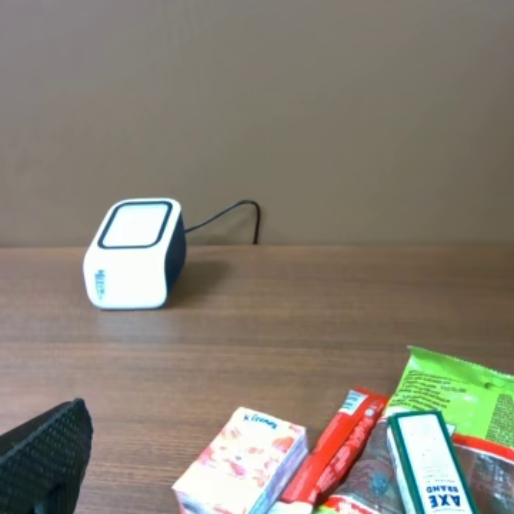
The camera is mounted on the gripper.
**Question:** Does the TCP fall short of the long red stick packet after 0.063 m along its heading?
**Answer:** Yes.

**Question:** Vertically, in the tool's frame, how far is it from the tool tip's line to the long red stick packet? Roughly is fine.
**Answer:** Down 0.17 m.

